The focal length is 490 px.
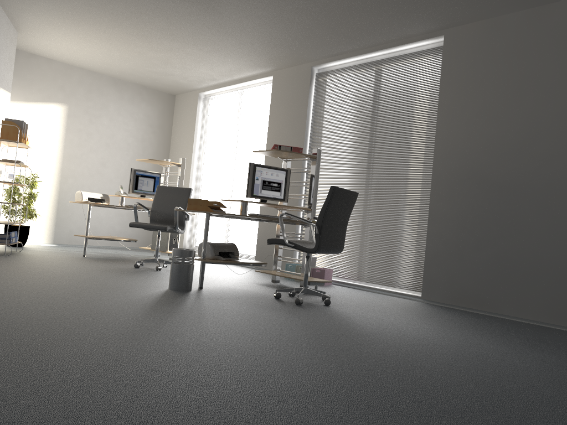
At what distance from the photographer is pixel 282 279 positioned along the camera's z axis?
20.4 feet

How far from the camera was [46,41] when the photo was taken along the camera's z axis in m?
7.05

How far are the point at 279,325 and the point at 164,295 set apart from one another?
1236 mm

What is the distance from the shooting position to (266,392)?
1.92 m

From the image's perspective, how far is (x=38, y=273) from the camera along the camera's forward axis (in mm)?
4642

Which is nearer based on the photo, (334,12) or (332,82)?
(334,12)

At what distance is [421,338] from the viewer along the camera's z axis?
10.7 feet

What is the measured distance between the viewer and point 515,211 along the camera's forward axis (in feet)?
15.3

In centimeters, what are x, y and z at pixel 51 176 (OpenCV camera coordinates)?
(-376, -59, 797)

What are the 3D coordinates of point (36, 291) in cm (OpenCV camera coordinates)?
(-184, 59, 366)

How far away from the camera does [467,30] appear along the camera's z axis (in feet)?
17.1

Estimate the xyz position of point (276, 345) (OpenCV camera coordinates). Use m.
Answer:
(-0.04, 0.73, 2.71)

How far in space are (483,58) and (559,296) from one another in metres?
2.47

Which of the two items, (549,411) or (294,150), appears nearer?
(549,411)

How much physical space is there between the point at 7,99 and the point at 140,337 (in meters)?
5.50

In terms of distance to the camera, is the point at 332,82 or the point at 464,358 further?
the point at 332,82

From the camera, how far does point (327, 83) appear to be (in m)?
6.69

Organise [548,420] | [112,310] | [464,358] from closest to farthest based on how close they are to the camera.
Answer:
1. [548,420]
2. [464,358]
3. [112,310]

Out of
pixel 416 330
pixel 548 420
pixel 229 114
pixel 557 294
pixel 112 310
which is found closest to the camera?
pixel 548 420

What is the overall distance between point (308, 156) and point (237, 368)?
11.4 feet

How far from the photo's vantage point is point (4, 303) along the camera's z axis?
3114mm

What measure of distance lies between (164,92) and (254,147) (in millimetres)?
2685

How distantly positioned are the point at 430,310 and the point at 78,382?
3576 mm
